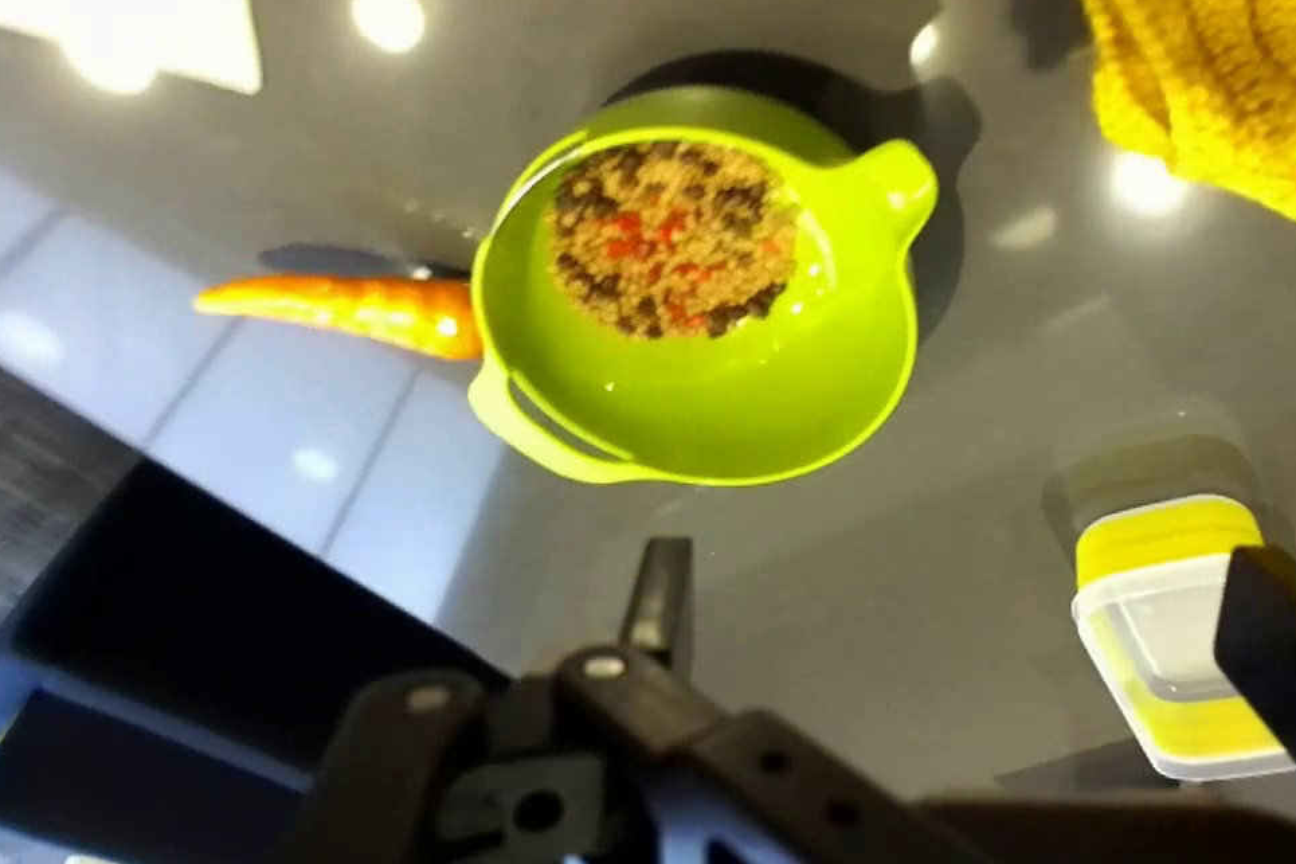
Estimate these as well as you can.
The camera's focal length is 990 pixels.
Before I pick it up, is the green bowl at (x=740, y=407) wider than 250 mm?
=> No.
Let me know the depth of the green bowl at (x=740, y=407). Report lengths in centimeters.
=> 47.4 cm.
